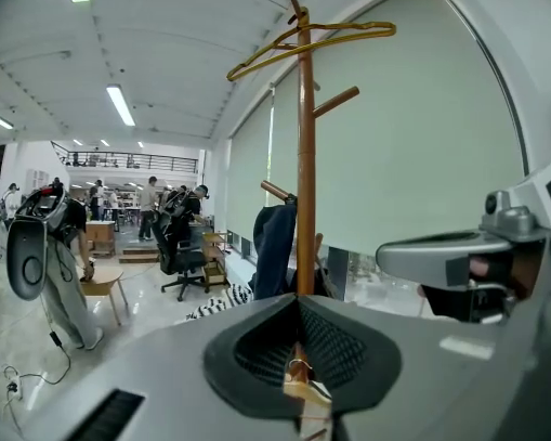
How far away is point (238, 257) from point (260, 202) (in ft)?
3.794

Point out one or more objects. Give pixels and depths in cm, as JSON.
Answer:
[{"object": "dark jacket", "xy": [275, 247], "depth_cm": 26.2}]

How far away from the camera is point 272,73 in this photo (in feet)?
4.676

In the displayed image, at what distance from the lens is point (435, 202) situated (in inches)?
18.20

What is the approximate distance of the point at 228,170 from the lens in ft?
9.840

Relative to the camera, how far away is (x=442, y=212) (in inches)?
17.37

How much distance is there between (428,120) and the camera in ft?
1.454

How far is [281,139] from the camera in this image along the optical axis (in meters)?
1.434

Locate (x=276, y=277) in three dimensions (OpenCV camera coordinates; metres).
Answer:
(0.001, 0.094, 0.261)

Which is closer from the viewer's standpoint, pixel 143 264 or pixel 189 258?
pixel 189 258

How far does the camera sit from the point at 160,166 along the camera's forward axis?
4.099 m

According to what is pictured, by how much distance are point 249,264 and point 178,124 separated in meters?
3.220

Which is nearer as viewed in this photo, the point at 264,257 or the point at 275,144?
the point at 264,257

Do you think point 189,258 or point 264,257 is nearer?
point 264,257

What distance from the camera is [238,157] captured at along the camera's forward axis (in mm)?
2538

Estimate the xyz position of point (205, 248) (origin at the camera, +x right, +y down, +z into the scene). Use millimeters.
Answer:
(-1085, 436, 2437)

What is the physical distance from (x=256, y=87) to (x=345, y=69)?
138.2 cm

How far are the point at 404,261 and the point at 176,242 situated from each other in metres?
2.694
